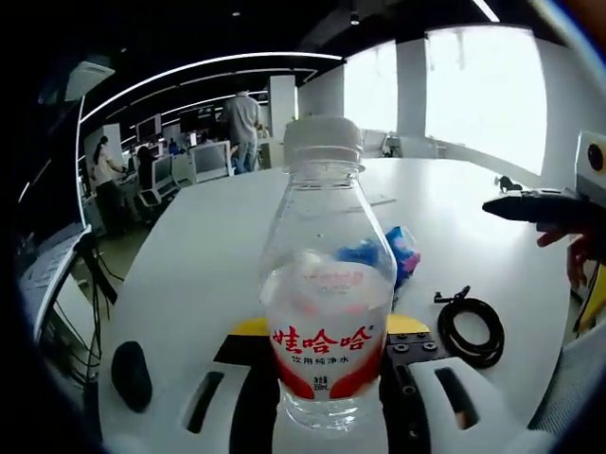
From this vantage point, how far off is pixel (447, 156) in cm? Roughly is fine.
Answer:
Roughly 207cm
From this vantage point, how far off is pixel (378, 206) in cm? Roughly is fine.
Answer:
Roughly 52cm
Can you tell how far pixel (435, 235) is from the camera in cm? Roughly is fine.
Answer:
Roughly 39cm
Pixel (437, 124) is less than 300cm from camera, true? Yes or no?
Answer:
Yes
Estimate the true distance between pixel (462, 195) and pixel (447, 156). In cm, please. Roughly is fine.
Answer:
Roughly 198cm
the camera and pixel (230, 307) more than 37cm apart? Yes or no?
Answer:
No
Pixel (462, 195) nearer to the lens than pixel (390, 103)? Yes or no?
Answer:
Yes
